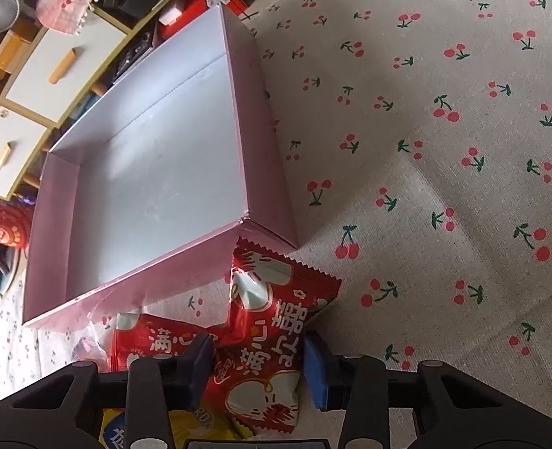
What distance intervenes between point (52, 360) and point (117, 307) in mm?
153

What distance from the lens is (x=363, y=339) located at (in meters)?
0.15

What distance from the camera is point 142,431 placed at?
5.7 cm

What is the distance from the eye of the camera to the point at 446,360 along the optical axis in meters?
0.13

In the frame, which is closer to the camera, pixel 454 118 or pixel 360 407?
pixel 360 407

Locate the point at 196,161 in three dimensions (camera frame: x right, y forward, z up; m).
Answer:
(-0.055, 0.253, 0.045)

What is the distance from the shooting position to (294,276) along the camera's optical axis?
5.23 inches

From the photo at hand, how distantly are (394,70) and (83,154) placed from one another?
315 mm

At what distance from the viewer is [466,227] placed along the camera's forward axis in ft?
0.46

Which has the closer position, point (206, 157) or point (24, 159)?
point (206, 157)

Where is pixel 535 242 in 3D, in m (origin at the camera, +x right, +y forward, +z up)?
(0.105, 0.121, -0.005)

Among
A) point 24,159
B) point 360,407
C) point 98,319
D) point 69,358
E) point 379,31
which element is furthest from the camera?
point 24,159

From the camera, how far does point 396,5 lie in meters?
0.20

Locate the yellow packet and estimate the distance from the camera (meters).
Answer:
[203,424], 0.158 meters

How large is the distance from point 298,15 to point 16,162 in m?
1.12

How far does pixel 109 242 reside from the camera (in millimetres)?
284

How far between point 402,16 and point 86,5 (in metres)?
0.85

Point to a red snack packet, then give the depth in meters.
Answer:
(270,346), 0.131 meters

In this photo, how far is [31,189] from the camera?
3.834 feet
